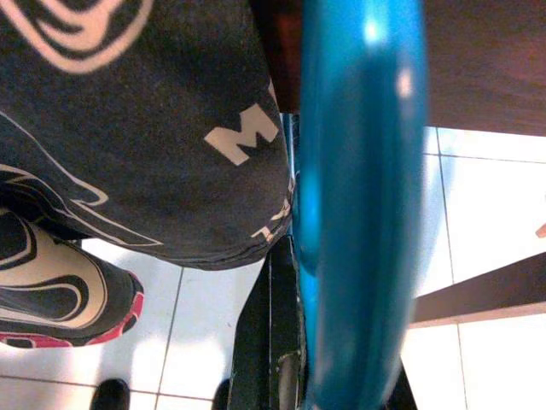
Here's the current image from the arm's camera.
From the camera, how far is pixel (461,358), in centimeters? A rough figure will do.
Roughly 62 cm.
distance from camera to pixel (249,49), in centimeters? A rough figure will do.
Roughly 6 cm.
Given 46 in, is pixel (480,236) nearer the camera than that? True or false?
True.
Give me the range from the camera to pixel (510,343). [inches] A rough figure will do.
Roughly 25 in.
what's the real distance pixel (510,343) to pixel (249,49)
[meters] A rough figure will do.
Roughly 0.78 m.
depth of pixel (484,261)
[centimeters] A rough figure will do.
Roughly 69 cm.
